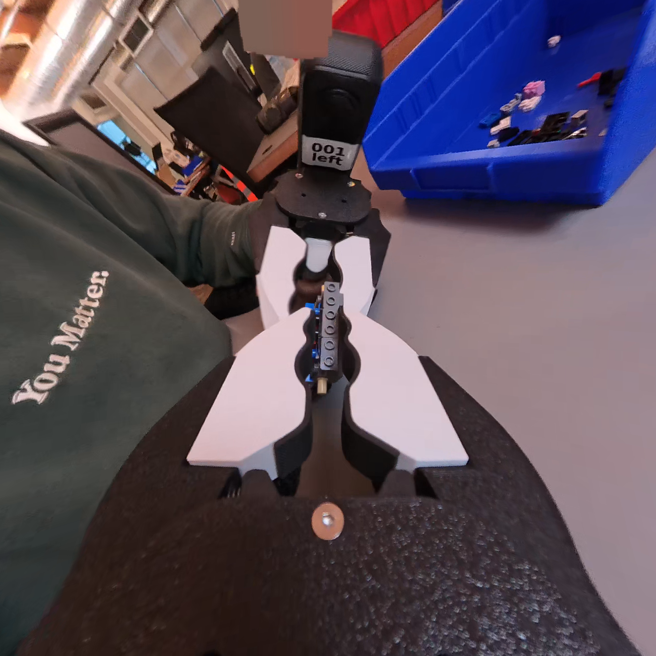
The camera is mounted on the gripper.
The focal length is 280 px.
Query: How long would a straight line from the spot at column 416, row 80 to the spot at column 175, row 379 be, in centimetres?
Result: 38.7 centimetres
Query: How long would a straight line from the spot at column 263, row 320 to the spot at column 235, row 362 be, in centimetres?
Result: 8.1 centimetres
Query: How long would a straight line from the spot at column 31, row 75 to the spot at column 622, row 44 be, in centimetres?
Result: 655.0 centimetres
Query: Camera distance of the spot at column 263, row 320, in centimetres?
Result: 17.1 centimetres
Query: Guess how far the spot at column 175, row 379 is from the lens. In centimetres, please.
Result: 26.6 centimetres
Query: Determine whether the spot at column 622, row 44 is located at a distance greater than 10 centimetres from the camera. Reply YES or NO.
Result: YES
